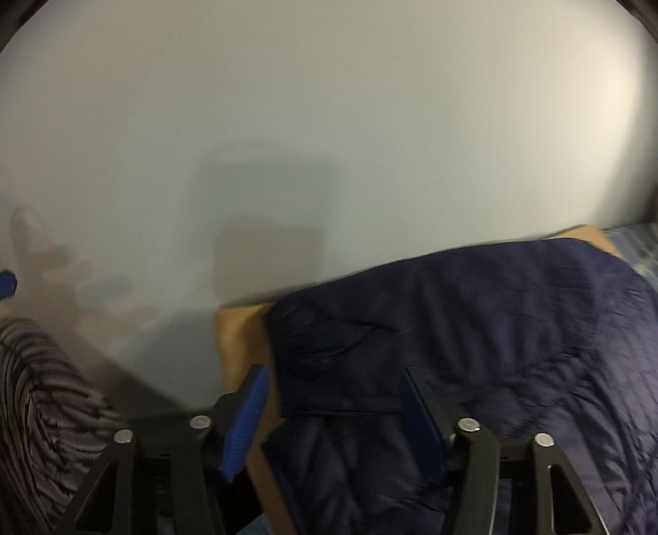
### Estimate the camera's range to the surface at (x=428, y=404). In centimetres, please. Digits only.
8.1

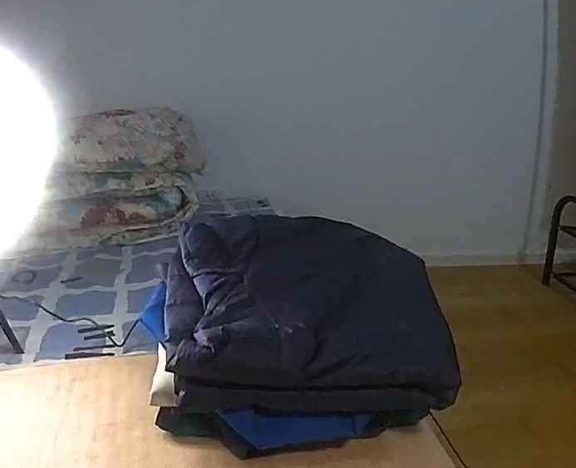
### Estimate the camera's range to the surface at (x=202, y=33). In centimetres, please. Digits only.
158.9

